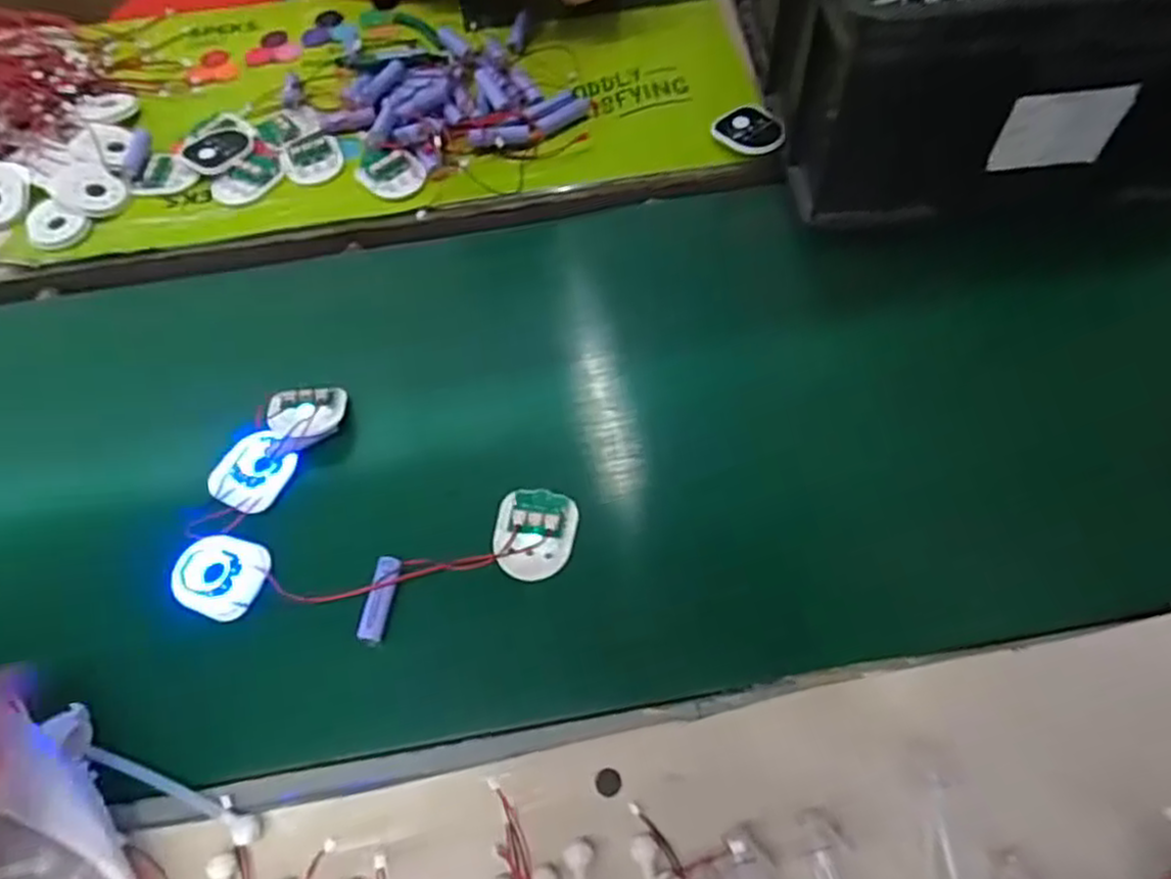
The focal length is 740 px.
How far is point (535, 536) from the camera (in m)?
0.455
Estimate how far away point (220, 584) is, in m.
0.449
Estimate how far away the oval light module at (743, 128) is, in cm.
61.3
